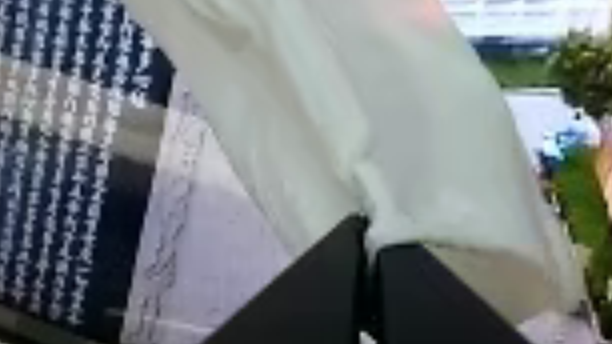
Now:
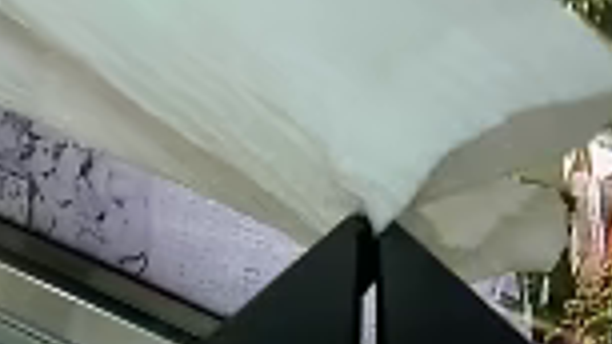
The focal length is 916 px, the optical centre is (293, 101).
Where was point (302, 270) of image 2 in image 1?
on the gripper
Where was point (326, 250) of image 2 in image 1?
on the gripper
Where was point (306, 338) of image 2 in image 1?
on the gripper
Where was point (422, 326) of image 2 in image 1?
on the gripper
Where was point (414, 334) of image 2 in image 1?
on the gripper
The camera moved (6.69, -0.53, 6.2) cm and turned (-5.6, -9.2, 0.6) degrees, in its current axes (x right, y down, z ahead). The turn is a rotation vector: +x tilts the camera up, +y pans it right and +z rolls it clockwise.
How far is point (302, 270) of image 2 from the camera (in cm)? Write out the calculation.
In image 1: it moves with the camera, so can't triangulate
Depth by eye ≈ 13.8 cm
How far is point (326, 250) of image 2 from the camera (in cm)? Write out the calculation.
In image 1: it moves with the camera, so can't triangulate
Depth by eye ≈ 14.7 cm
